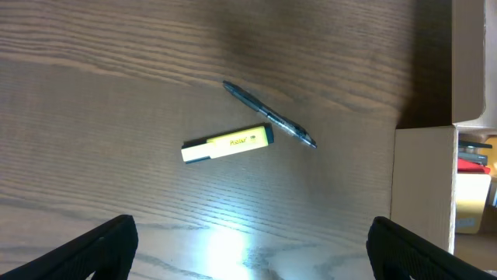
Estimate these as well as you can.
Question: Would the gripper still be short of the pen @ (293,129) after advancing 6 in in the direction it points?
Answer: yes

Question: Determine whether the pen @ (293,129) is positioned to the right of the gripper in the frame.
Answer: yes

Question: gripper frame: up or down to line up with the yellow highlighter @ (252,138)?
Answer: down

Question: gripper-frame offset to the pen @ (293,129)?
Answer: right by 2.2 in; down by 2.3 in; forward by 8.9 in

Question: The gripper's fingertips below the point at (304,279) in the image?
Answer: no

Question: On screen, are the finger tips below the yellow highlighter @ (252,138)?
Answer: yes

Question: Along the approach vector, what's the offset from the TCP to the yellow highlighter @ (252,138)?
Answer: 8.5 in

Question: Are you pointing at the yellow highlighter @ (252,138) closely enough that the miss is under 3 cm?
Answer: no

